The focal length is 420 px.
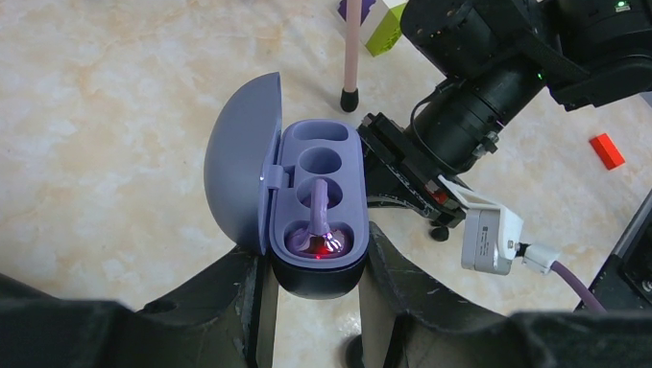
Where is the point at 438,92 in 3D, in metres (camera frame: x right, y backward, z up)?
(0.088, -0.326, 0.072)

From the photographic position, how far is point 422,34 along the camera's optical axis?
26.8 cm

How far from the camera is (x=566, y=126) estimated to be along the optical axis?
0.601m

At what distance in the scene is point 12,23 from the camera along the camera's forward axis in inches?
14.38

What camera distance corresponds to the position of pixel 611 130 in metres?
0.637

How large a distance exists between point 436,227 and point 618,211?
306 mm

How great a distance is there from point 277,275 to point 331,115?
0.364 metres

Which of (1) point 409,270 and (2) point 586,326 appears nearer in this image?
(2) point 586,326

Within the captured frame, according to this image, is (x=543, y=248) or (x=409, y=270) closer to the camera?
(x=409, y=270)

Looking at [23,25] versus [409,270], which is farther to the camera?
[23,25]

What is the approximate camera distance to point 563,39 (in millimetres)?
281

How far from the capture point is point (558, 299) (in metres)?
0.473

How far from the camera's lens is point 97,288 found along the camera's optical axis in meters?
0.312

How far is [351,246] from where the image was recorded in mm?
109

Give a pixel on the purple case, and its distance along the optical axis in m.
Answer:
(316,149), 0.131 m

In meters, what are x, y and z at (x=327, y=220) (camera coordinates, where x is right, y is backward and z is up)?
(0.000, -0.110, -0.010)

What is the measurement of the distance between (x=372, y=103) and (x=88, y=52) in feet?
0.974

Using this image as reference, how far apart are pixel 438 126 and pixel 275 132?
0.230 m
